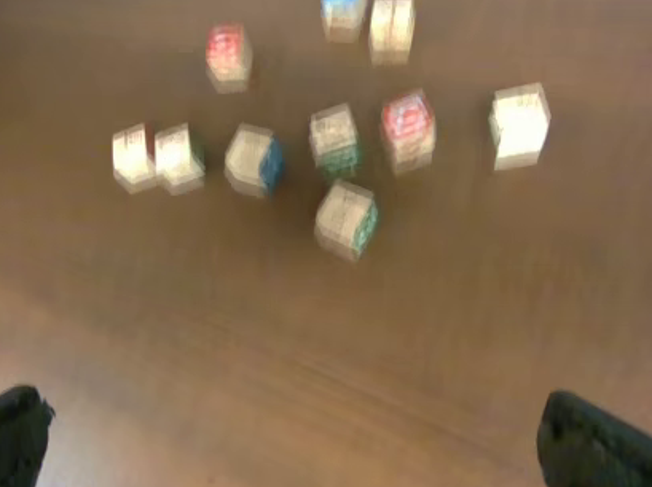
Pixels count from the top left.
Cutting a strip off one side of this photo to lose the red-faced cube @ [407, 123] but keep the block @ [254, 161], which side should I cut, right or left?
Right.
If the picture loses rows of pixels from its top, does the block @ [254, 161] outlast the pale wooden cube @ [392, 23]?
Yes.
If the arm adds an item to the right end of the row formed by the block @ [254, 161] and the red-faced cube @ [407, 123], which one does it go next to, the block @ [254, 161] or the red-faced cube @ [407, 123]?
The red-faced cube.
